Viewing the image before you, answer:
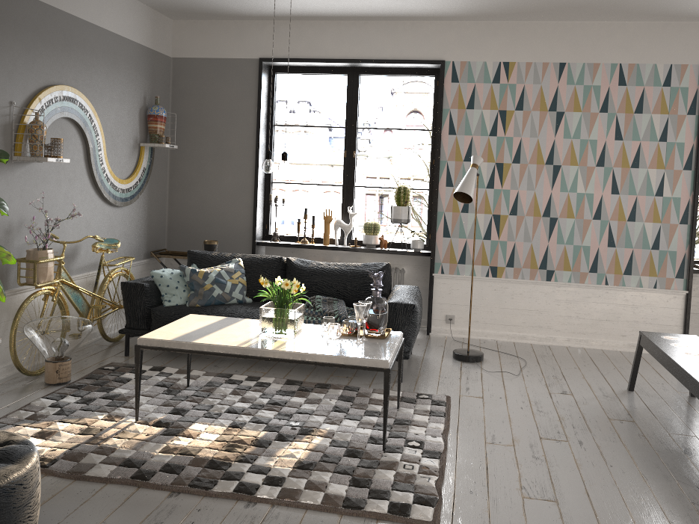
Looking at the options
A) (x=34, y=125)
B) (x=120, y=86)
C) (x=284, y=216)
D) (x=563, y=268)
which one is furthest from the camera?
(x=284, y=216)

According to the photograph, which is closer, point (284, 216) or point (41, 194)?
point (41, 194)

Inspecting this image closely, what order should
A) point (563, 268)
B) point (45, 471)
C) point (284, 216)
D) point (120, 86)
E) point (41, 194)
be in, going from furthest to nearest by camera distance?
point (284, 216), point (563, 268), point (120, 86), point (41, 194), point (45, 471)

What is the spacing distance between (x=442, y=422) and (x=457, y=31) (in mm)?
3774

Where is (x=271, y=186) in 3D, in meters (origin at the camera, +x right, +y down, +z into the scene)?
(-0.81, -0.78, 6.82)

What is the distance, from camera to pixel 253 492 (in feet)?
10.1

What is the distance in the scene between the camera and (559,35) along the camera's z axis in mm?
5938

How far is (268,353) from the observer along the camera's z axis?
365 cm

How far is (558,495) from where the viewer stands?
3.22 metres

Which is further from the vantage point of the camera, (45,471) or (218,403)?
(218,403)

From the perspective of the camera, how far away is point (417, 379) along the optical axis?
499 centimetres

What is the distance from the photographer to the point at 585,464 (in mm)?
3589

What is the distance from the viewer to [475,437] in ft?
12.7

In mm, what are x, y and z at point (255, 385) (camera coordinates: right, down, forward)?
(-645, 841, 4610)

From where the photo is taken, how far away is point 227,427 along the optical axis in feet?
12.6

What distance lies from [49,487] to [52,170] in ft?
8.71

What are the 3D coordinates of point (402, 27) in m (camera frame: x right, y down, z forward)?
(0.51, -2.24, 6.18)

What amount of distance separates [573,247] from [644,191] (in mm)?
809

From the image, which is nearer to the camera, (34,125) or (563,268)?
(34,125)

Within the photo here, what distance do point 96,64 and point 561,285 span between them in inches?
178

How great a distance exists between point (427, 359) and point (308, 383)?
1259 millimetres

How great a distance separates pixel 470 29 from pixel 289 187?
107ft

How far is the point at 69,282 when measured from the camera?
16.1 feet
